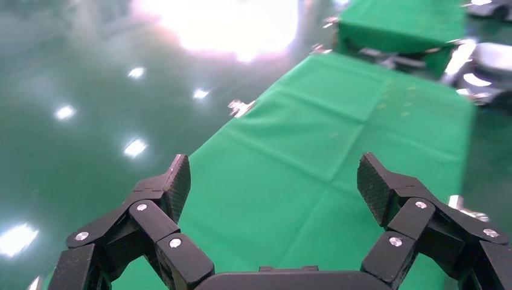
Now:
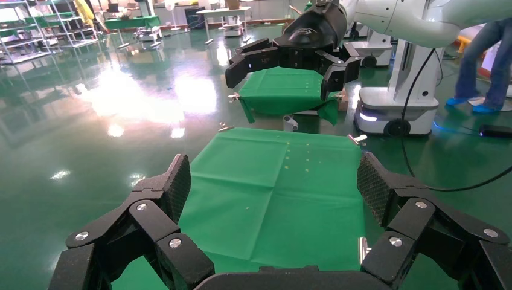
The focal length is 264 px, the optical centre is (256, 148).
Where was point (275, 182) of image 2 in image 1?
[367, 117]
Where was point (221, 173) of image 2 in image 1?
[311, 95]
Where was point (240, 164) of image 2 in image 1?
[332, 91]
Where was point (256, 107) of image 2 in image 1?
[353, 38]
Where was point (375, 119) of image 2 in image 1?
[486, 85]
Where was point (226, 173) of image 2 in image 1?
[317, 96]
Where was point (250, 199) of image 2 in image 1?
[339, 127]
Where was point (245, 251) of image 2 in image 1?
[327, 173]
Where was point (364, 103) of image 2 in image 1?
[481, 61]
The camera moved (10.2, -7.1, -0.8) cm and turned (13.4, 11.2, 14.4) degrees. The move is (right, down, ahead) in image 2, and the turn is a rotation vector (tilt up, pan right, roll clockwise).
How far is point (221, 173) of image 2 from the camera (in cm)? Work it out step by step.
Same point in image 1: (311, 95)
Lens distortion: small
With the camera's turn undone = (311, 95) rotated by (-13.4, -11.2, -14.4) degrees = (252, 152)
Parallax in x = 252 - 221 = 31 px
Pixels from centre = 252 - 256 = -4 px
Depth = (focal length * move right - pixels from centre * move ahead) / parallax = (264 * 10.2 - (-4) * (-0.8)) / 31 = (2692.8 - 3.2) / 31 = 2689.6 / 31 = 86.8 cm
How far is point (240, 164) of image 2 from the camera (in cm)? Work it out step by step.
Same point in image 1: (332, 91)
Lens distortion: small
With the camera's turn undone = (332, 91) rotated by (-13.4, -11.2, -14.4) degrees = (270, 144)
Parallax in x = 270 - 240 = 30 px
Pixels from centre = 270 - 256 = 14 px
Depth = (focal length * move right - pixels from centre * move ahead) / parallax = (264 * 10.2 - 14 * (-0.8)) / 30 = (2692.8 - (-11.2)) / 30 = 2704 / 30 = 90.1 cm
